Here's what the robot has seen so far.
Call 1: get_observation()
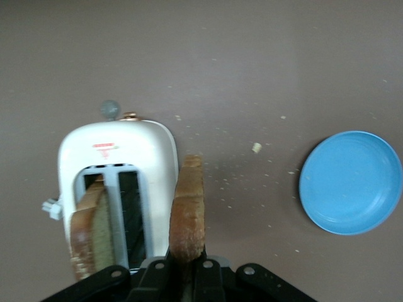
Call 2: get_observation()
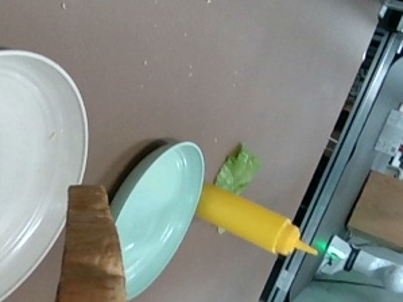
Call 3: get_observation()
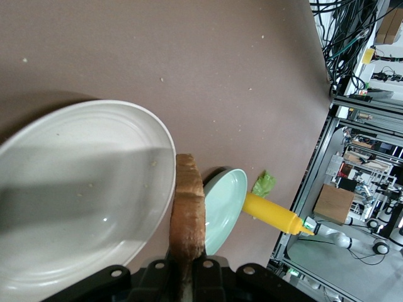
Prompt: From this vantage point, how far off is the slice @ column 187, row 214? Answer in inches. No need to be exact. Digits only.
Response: 5

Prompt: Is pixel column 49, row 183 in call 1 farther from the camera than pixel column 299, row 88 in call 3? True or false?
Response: False.

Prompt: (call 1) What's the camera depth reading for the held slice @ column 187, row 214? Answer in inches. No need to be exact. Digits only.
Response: 5

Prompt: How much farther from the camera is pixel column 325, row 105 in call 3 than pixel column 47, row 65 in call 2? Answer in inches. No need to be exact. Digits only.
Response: 32

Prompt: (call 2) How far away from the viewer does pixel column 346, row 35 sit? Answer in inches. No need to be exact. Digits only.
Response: 47

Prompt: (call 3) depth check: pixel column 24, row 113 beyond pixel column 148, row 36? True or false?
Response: False.

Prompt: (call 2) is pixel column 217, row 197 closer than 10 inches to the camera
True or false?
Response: False.

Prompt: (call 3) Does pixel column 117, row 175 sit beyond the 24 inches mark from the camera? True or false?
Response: False.

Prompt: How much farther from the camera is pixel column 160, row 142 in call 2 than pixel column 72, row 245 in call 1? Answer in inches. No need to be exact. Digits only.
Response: 14

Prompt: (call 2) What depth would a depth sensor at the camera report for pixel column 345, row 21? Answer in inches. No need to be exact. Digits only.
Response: 45

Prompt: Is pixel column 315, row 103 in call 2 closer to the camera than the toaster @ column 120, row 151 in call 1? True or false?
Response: False.

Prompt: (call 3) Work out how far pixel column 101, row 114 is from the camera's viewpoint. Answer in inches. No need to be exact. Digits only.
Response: 8

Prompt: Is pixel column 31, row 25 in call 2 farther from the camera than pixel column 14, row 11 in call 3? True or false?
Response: True.

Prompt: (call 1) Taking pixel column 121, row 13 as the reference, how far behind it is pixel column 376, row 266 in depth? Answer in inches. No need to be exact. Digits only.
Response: 3

